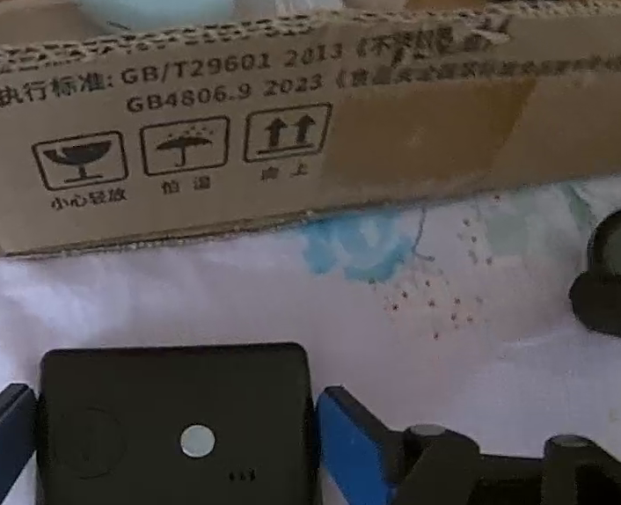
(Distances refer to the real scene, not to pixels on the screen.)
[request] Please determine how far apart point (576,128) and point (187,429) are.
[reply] 13.6 centimeters
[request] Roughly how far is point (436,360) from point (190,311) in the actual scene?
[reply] 6.9 centimeters
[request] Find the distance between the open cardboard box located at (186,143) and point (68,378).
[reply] 6.1 centimeters
